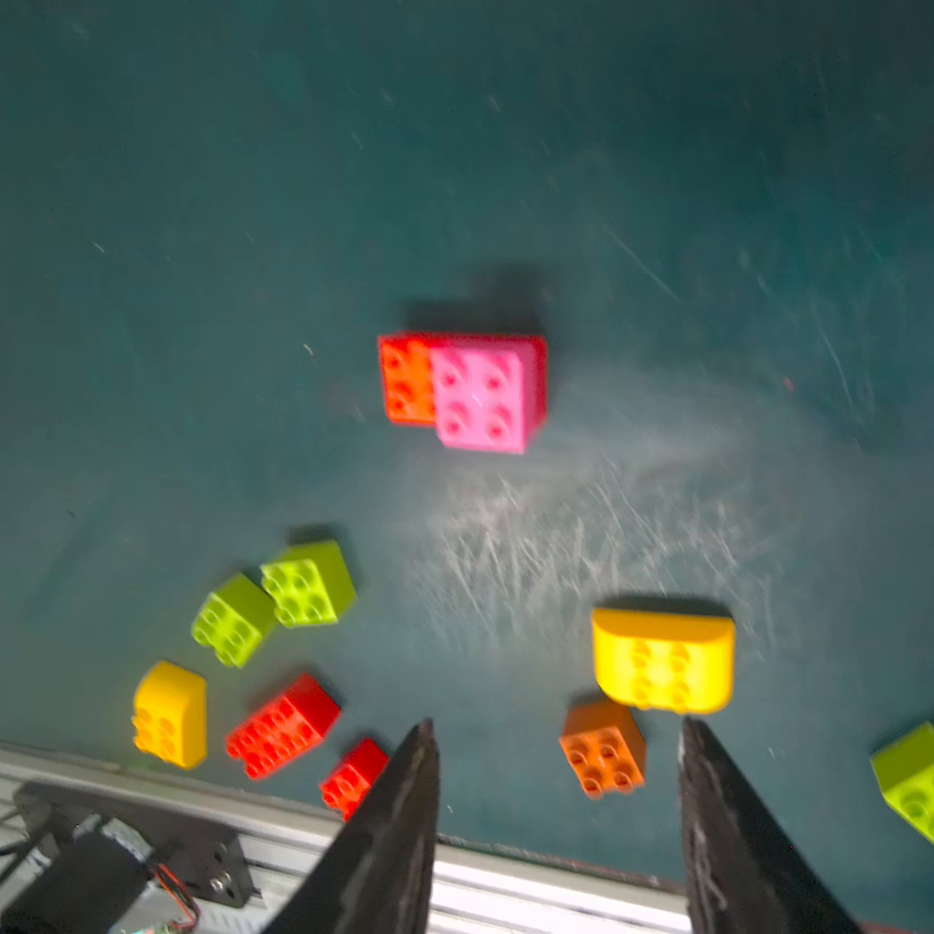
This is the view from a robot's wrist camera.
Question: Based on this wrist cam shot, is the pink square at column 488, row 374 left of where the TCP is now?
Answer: Yes

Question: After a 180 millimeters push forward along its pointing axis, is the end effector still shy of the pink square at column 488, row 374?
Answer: No

